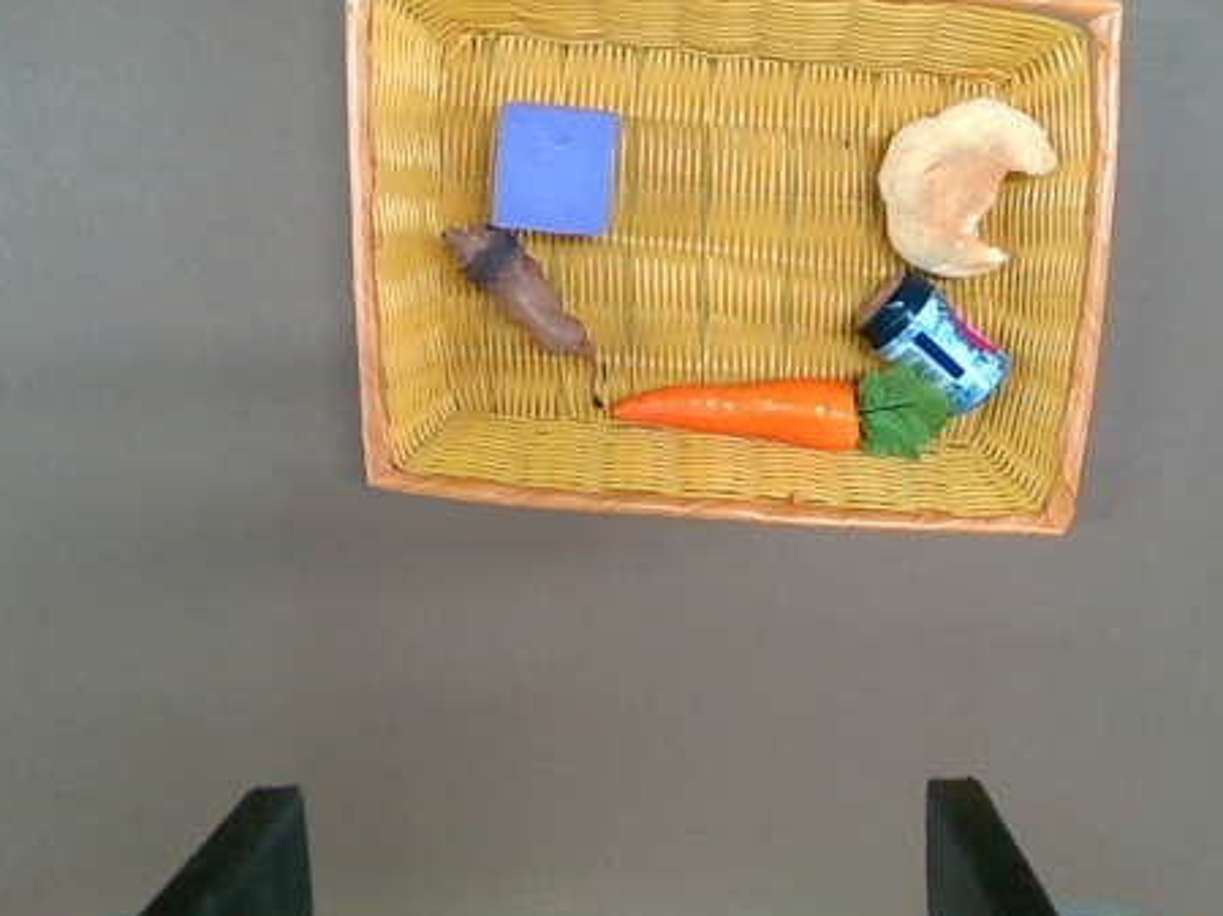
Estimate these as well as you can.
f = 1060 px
Which half, bottom or top, does the carrot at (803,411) occupy after the frame is given a three-quarter turn anticlockwise?
1) top
2) bottom
2
If the carrot and the purple cube at (555,150) got mixed up and traded places, where would the carrot sit relative to the purple cube at (555,150) afterward, right or left?
1) right
2) left
2
If y coordinates were measured upward from the bottom edge of the photo, which of the purple cube at (555,150) or the carrot would have the larger y?
1) the purple cube
2) the carrot
1
